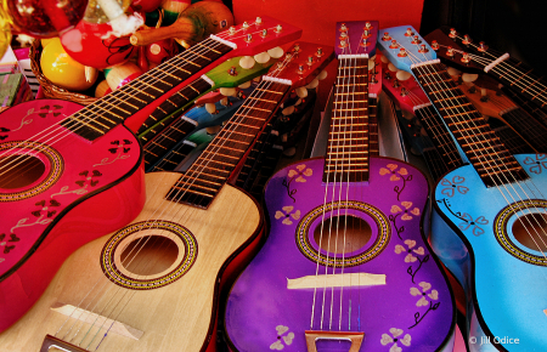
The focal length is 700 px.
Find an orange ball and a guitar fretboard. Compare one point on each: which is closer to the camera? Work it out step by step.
Orange ball: at (66, 68), depth ~ 96.9 cm
Guitar fretboard: at (142, 90), depth ~ 87.2 cm
Depths: 87.2 < 96.9
Answer: guitar fretboard
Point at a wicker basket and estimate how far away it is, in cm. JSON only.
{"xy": [50, 85], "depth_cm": 98.3}
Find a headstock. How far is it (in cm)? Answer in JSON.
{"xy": [258, 35], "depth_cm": 97.1}
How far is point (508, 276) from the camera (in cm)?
71.6
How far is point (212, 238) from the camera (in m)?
0.779
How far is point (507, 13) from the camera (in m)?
0.990
